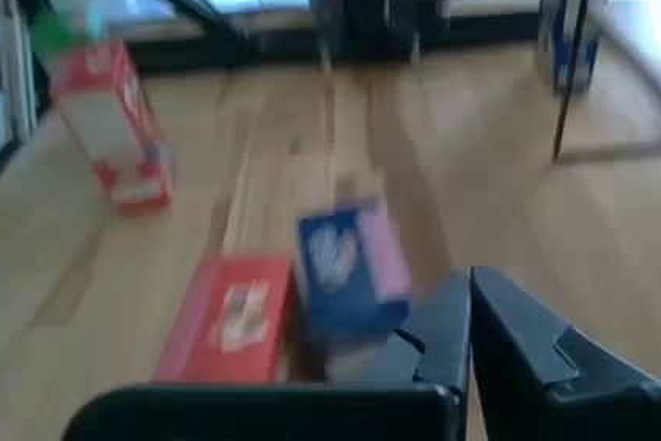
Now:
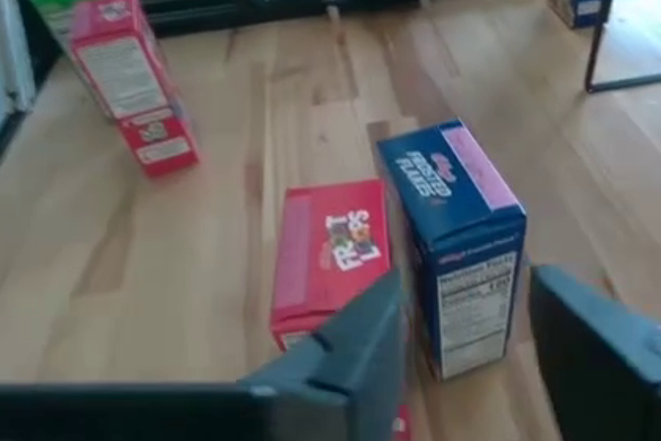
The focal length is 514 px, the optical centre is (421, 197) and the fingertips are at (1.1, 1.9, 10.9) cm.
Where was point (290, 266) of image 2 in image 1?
[180, 340]
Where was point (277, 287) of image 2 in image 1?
[162, 360]
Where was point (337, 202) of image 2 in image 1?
[243, 278]
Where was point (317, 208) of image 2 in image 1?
[223, 282]
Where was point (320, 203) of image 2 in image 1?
[227, 278]
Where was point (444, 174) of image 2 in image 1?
[346, 260]
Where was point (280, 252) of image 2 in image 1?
[178, 325]
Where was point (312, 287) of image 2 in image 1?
[191, 363]
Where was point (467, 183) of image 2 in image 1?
[364, 272]
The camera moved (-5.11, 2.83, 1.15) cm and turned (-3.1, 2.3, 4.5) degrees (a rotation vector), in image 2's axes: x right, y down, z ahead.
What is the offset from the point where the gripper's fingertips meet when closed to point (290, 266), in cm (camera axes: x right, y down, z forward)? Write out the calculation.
Same point in image 1: (180, 340)
Lens distortion: small
With the camera's turn undone = (180, 340) rotated by (3.1, -2.3, -4.5) degrees = (169, 332)
Disparity in x = 169 - 290 = -121 px
Pixels from centre = 169 - 421 = -252 px
Depth = (focal length · move right - pixels from centre · move ahead) / disparity = (514 · (-5.11) - (-252) · 1.15) / (-121) = (-2626.54 - (-289.8)) / (-121) = -2336.74 / (-121) = 19.3 cm
Right of the camera = (x - centre x) · depth / focal length = (290 - 421) · 19.3 / 514 = -4.9 cm
Down from the camera = (y - centre y) · depth / focal length = (266 - 197) · 19.3 / 514 = 2.6 cm
Offset = (right, down, depth) - fingertips = (-4.9, 2.6, 19.3) - (1.1, 1.9, 10.9) = (-6.0, 0.7, 8.4) cm
Would the fingertips close on that exact spot? no
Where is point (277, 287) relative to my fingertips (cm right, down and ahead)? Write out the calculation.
Same point in image 1: (162, 360)
Lens distortion: small
With the camera's turn undone = (162, 360) rotated by (3.1, -2.3, -4.5) degrees = (153, 353)
Disparity in x = 153 - 277 = -124 px
Pixels from centre = 153 - 421 = -268 px
Depth = (focal length · move right - pixels from centre · move ahead) / disparity = (514 · (-5.11) - (-268) · 1.15) / (-124) = (-2626.54 - (-308.2)) / (-124) = -2318.34 / (-124) = 18.7 cm
Right of the camera = (x - centre x) · depth / focal length = (277 - 421) · 18.7 / 514 = -5.2 cm
Down from the camera = (y - centre y) · depth / focal length = (287 - 197) · 18.7 / 514 = 3.3 cm
Offset = (right, down, depth) - fingertips = (-5.2, 3.3, 18.7) - (1.1, 1.9, 10.9) = (-6.3, 1.4, 7.8) cm
Would the fingertips close on that exact spot? no
